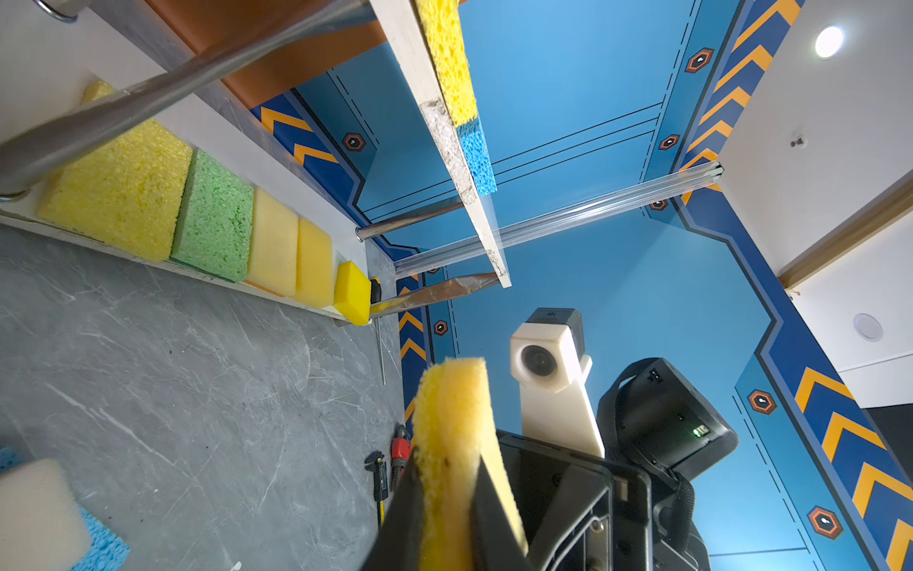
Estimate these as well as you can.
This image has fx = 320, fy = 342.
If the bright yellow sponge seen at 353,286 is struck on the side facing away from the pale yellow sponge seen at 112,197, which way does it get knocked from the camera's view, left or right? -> Left.
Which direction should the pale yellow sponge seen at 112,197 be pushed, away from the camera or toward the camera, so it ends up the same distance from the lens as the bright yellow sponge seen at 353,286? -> Away from the camera.
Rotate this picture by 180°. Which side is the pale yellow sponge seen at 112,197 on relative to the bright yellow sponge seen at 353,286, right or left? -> Right.
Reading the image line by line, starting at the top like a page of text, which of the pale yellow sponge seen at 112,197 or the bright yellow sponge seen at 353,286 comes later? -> The bright yellow sponge.
